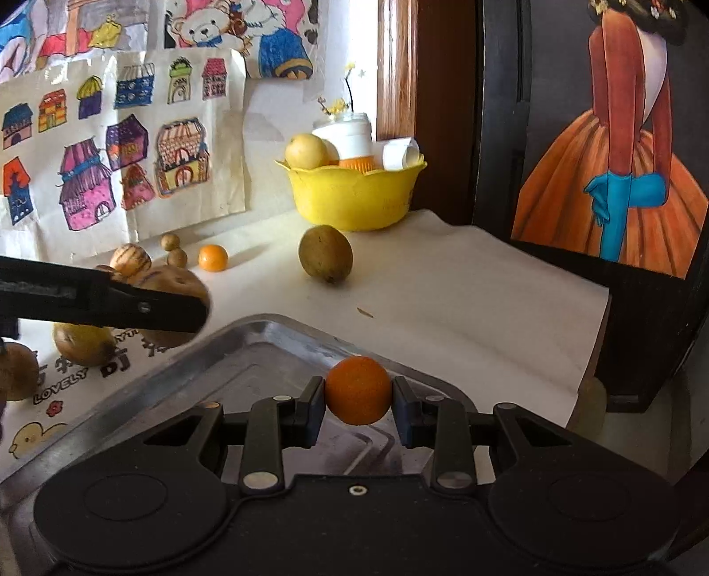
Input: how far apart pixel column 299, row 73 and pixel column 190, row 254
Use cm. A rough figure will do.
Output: I'd say 33 cm.
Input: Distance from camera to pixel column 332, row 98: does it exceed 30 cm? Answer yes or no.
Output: yes
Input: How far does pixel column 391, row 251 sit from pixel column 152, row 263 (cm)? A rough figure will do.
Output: Just about 31 cm.
